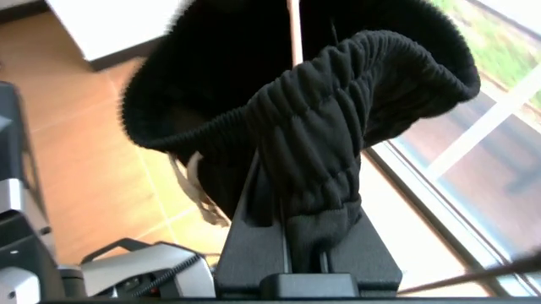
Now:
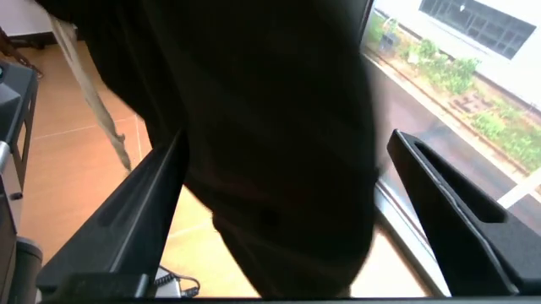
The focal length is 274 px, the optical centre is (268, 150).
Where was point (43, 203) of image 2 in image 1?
[47, 202]
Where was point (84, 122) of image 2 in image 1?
[63, 111]
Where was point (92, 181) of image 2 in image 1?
[90, 172]
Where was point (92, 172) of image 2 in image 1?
[88, 163]
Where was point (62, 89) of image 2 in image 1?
[28, 77]
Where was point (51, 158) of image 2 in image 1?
[41, 155]
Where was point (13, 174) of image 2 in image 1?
[33, 208]
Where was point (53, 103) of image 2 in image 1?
[23, 95]
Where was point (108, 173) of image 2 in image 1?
[105, 161]
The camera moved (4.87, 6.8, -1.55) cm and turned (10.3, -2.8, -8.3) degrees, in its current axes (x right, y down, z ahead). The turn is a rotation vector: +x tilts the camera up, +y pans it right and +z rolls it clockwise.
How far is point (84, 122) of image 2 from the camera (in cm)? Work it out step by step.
In image 1: (63, 111)
Lens distortion: small
Without the rotation = (63, 111) rotated by (-10.3, 2.8, 8.3) degrees = (90, 134)
Disparity in y = 134 - 122 = 12 px
Pixels from centre = 134 - 150 = -16 px
Depth = (focal length * move down - pixels from centre * move ahead) / disparity = (274 * 6.8 - (-16) * (-1.55)) / 12 = (1863.2 - 24.8) / 12 = 1838.4 / 12 = 153.2 cm
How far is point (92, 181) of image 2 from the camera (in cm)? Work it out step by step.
In image 1: (90, 172)
Lens distortion: small
Without the rotation = (90, 172) rotated by (-10.3, 2.8, 8.3) degrees = (100, 196)
Disparity in y = 196 - 181 = 15 px
Pixels from centre = 196 - 150 = 46 px
Depth = (focal length * move down - pixels from centre * move ahead) / disparity = (274 * 6.8 - 46 * (-1.55)) / 15 = (1863.2 - (-71.3)) / 15 = 1934.5 / 15 = 129.0 cm
